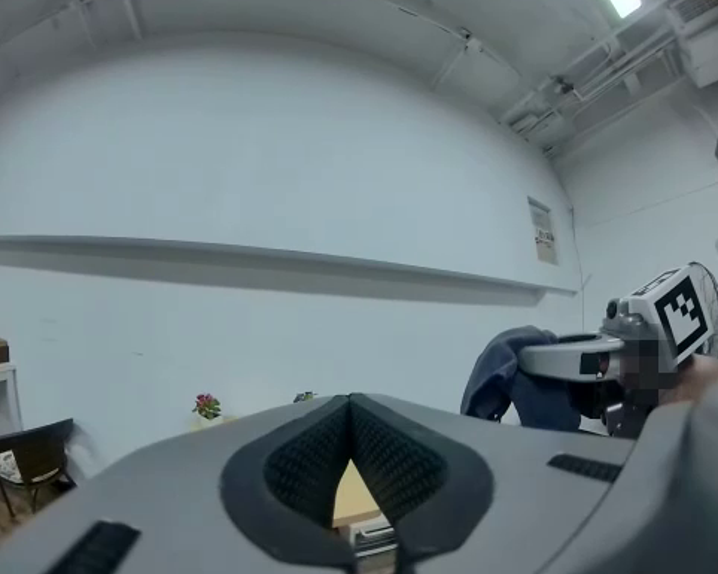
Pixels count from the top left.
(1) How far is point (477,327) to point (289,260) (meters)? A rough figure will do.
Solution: roughly 1.24 m
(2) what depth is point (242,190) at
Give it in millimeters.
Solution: roughly 836 mm
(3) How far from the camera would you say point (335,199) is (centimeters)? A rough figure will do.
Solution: roughly 99 cm
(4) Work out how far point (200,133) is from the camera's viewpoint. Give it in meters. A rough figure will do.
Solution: roughly 0.79 m
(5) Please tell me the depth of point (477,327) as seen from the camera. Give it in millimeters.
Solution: roughly 1399 mm
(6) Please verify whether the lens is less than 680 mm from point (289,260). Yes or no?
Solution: no
